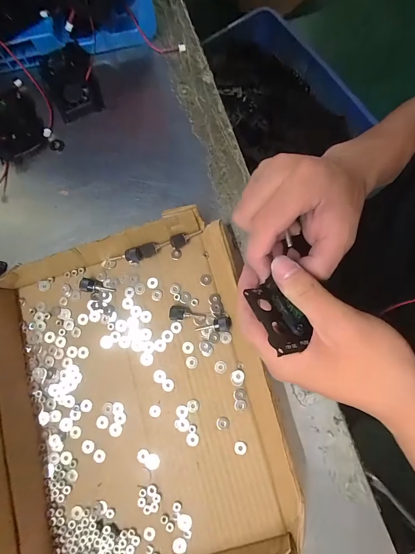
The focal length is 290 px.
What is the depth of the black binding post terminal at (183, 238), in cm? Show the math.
Opposite edges: (172, 247), (201, 230)
Real size ≈ 3.8 cm
Size in the image = √((201 - 172)² + (247 - 230)²) = 34 px
Depth = focal length · real size / size in the image = 290 · 3.8 / 34 = 32.4 cm
